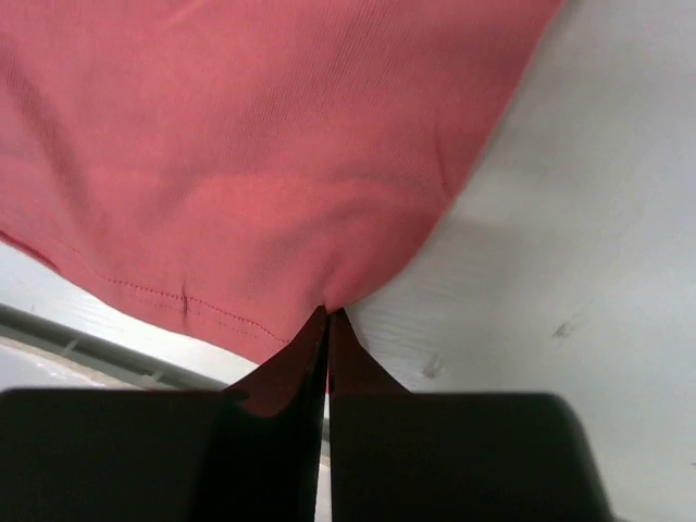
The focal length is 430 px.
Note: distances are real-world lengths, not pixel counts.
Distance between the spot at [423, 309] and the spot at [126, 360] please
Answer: Approximately 17.8 centimeters.
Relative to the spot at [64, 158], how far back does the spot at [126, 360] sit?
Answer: The spot at [126, 360] is farther by 9.0 centimeters.
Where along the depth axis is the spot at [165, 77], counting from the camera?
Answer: Maybe 11.3 centimeters.
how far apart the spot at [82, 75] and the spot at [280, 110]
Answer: Around 6.2 centimeters, point to point.
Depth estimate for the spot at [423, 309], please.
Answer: Its depth is about 13.7 centimeters.
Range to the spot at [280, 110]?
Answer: It's roughly 10.9 centimeters from the lens.
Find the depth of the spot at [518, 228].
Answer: About 11.0 centimeters from the camera.
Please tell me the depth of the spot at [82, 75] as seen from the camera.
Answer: Depth: 12.1 centimeters.
